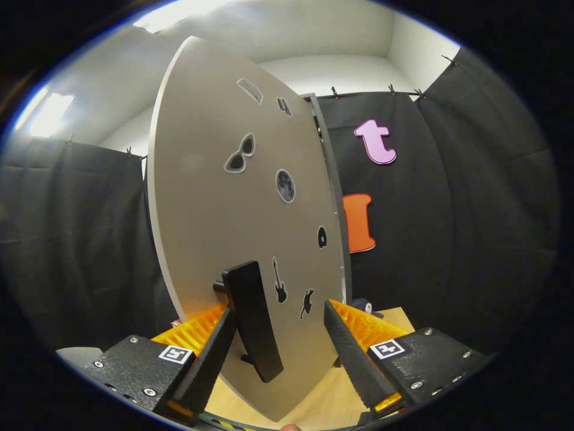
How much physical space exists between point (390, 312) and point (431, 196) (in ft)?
2.14

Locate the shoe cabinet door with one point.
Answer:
(213, 198)

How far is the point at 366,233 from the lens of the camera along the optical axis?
81.8 centimetres

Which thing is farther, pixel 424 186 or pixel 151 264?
pixel 151 264

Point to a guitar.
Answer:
(278, 284)

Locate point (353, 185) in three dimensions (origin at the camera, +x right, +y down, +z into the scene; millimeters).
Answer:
(296, -152, 827)

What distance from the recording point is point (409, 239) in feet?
2.50

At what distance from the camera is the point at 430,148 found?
713 mm

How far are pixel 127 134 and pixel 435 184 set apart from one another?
2563mm

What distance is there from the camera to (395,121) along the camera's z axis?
2.486ft

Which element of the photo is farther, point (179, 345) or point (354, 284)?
point (354, 284)

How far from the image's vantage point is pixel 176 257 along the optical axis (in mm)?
113

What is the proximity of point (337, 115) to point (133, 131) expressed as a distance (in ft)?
6.16

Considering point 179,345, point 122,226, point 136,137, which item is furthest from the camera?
point 136,137

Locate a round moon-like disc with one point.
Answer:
(285, 185)

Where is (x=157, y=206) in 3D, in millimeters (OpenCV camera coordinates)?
(-84, -8, 108)

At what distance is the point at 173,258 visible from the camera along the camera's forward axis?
111mm

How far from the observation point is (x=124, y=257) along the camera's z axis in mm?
832

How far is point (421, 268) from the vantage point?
2.426ft

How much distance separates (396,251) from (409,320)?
476 mm
